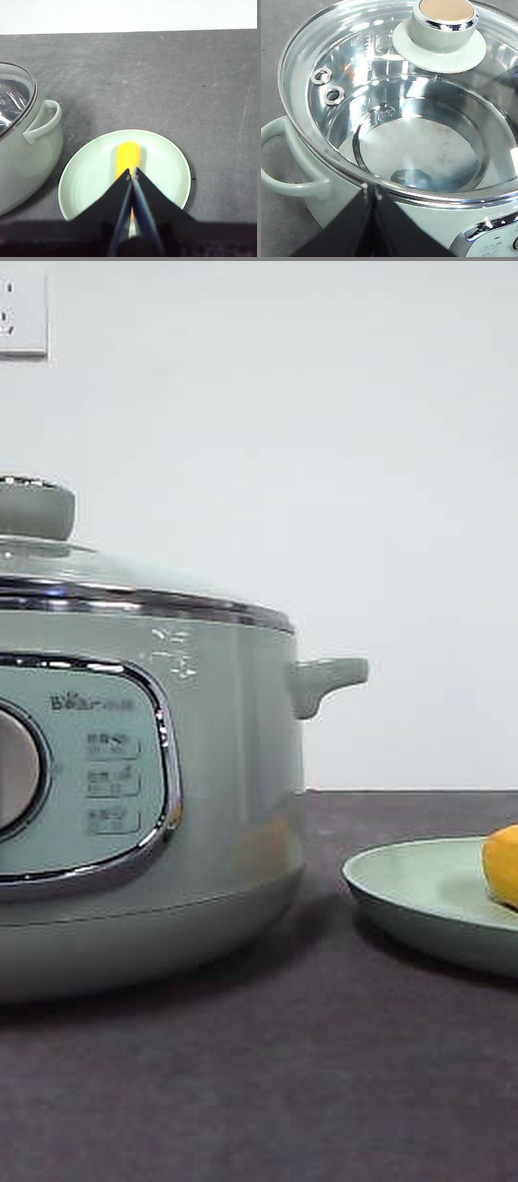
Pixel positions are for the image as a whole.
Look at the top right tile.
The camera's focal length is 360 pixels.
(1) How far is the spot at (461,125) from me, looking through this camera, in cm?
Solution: Looks like 37.4 cm.
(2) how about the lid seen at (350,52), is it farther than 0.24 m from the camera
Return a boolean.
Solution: true
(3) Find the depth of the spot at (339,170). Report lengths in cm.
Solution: 23.6 cm or so.
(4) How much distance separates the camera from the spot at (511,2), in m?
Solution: About 0.630 m from the camera.
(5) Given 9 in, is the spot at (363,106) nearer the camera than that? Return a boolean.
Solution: false
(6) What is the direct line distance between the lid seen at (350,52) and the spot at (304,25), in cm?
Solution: approx 4.8 cm
